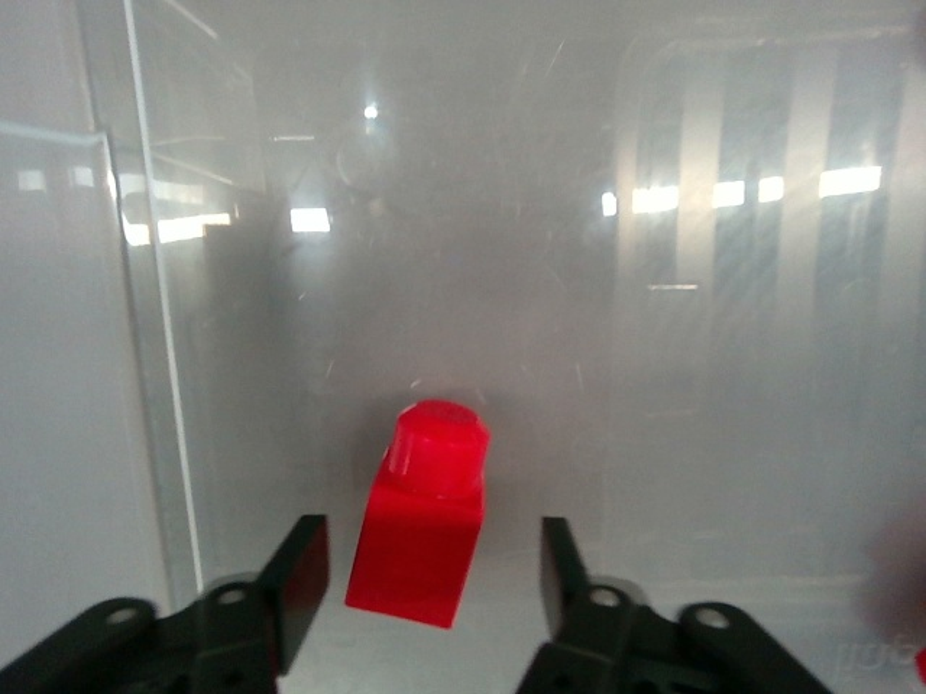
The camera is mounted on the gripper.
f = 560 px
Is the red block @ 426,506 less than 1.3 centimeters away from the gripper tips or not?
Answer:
No
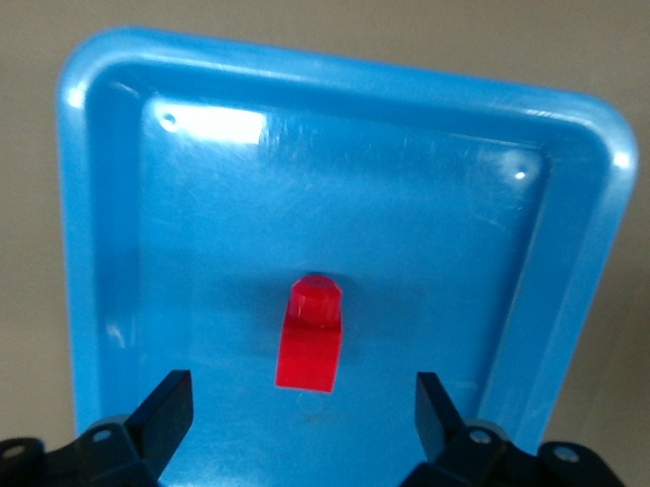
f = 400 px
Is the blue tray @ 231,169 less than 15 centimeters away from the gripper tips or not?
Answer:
Yes
